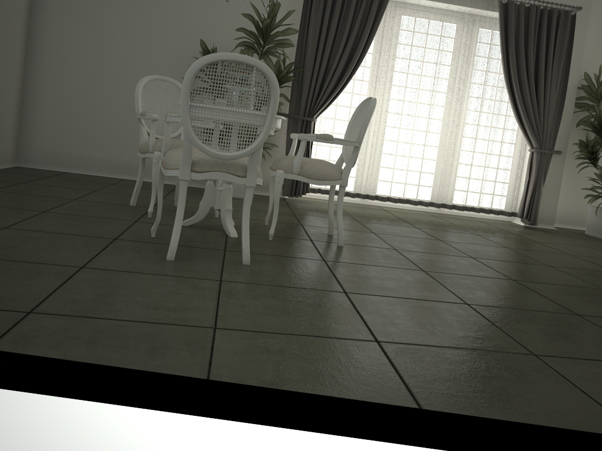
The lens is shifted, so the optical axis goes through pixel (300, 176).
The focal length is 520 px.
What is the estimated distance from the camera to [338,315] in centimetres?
211

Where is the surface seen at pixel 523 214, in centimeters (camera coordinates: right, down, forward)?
(265, 45, 618)

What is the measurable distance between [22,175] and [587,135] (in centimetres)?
631

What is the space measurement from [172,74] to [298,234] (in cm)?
292

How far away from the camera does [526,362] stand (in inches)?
73.8

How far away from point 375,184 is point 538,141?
1955mm

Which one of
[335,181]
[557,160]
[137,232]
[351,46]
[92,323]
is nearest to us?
[92,323]

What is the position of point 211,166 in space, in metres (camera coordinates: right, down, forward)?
(-0.46, -0.05, 2.66)

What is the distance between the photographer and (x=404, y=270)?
3092mm

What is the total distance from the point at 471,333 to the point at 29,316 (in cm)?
164

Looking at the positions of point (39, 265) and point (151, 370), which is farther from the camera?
point (39, 265)

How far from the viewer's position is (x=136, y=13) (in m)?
5.71

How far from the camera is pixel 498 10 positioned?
5951 mm

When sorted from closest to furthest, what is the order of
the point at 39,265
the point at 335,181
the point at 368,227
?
the point at 39,265
the point at 335,181
the point at 368,227

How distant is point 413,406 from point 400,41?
5.13m

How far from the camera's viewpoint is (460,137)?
6.19m

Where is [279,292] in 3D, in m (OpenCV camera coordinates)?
(-0.10, 0.52, 2.33)

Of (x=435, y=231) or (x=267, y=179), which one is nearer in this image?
(x=435, y=231)

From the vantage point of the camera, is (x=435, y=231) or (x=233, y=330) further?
(x=435, y=231)

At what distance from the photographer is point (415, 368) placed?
1.69 metres

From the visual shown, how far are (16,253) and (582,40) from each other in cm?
650

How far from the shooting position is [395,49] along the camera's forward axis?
5.99m

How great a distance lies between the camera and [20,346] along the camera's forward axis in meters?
1.48
